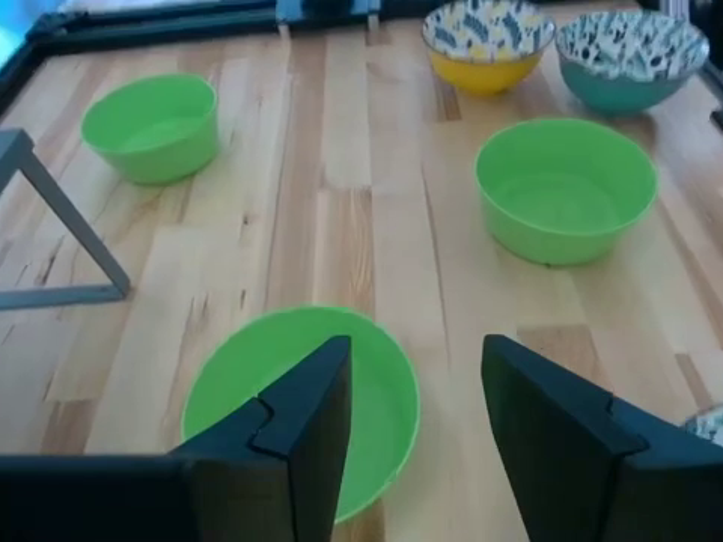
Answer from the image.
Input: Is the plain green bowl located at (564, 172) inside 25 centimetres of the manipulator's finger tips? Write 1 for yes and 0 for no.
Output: 0
